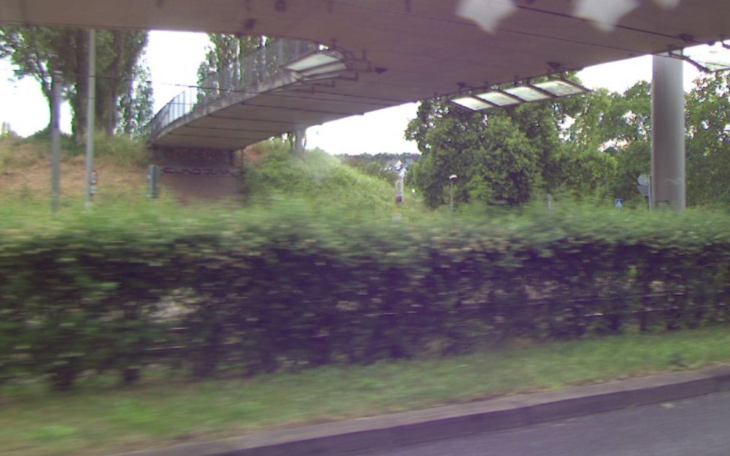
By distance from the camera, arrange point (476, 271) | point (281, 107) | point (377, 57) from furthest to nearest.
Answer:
point (281, 107)
point (377, 57)
point (476, 271)

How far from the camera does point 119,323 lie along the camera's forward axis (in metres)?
6.22

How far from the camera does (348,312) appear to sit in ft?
23.2

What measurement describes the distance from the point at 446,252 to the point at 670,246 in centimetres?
310

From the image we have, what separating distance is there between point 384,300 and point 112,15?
9109 millimetres

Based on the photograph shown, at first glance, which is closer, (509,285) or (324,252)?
(324,252)

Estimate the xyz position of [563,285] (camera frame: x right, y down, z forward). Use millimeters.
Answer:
(2306, 637, 8216)

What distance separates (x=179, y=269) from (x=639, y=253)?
207 inches

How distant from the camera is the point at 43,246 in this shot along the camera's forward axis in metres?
5.70

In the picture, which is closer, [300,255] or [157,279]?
[157,279]

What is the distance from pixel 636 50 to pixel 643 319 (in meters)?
9.95

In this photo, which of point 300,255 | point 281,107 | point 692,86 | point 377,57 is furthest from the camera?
point 692,86

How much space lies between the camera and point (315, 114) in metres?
30.1

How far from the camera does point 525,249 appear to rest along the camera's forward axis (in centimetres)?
764

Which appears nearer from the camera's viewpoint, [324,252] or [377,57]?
[324,252]

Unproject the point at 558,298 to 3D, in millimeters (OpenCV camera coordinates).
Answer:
(2165, 761, 7933)

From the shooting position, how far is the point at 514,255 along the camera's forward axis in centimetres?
740

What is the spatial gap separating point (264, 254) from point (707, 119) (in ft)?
209

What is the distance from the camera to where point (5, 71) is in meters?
41.7

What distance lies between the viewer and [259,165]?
42.6 m

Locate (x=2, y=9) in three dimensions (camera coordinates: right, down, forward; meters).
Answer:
(-6.20, -3.65, 12.99)

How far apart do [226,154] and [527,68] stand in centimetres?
2885

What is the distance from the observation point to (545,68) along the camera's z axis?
18.8m
